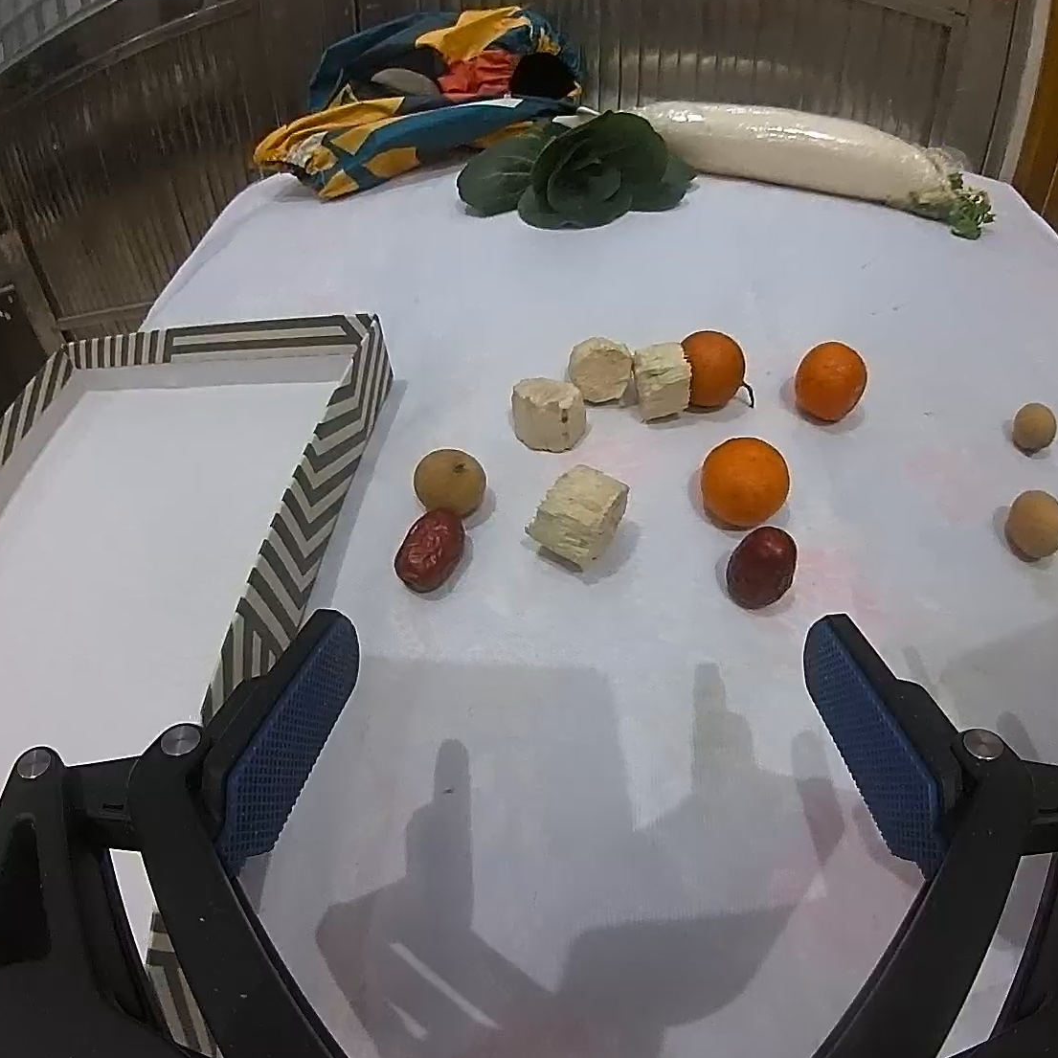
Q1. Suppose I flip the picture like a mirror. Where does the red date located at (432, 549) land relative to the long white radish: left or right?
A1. right

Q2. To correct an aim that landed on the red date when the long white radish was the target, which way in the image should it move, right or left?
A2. right

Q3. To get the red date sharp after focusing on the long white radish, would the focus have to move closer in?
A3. yes

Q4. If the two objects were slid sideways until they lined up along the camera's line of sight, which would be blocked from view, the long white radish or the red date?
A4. the long white radish

